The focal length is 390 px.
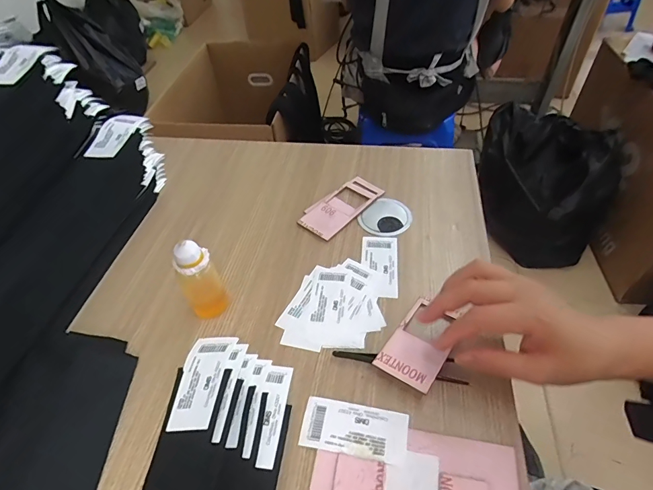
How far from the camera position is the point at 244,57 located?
153.5 cm

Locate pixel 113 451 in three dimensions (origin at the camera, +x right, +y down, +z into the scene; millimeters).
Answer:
(-171, 167, 318)

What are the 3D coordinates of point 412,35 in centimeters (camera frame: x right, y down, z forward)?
(19.9, -48.4, 90.9)

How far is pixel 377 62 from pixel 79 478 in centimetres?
100.0

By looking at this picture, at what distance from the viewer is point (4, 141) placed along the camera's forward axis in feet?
1.28

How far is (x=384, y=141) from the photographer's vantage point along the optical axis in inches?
48.31

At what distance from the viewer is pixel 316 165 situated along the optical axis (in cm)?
55.9

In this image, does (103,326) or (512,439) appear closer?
(512,439)

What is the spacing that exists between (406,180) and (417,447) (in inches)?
13.18

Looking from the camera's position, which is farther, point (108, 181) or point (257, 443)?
point (108, 181)

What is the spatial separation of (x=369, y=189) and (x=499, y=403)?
28.9 centimetres

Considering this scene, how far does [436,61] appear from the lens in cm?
98.1

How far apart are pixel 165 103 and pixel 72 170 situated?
132.0 cm

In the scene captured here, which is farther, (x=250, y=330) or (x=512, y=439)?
(x=250, y=330)

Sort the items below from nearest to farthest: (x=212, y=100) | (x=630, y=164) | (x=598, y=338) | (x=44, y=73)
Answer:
(x=598, y=338)
(x=44, y=73)
(x=630, y=164)
(x=212, y=100)

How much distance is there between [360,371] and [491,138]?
3.885ft

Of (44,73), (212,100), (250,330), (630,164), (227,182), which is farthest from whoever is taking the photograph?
(212,100)

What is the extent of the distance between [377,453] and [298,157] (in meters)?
0.40

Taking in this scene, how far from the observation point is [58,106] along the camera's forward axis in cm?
44.4

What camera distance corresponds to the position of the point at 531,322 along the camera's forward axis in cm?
28.8

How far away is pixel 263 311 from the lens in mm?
400

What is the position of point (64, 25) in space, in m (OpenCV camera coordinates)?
(-1.133, -0.950, 1.705)

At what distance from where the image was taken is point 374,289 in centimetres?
40.9
